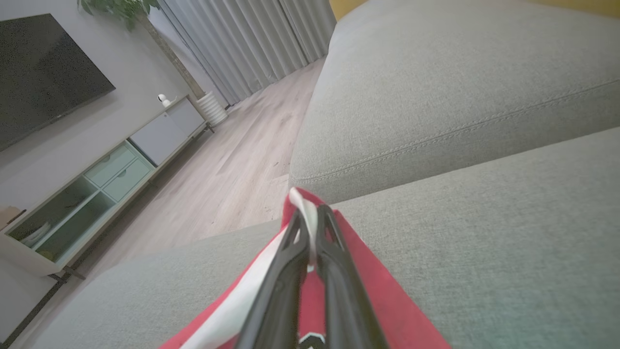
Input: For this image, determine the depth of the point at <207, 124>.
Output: About 274.9 cm.
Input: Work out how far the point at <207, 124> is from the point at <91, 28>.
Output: I get 130.7 cm.
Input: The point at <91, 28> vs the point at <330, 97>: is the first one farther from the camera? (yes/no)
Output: Yes.
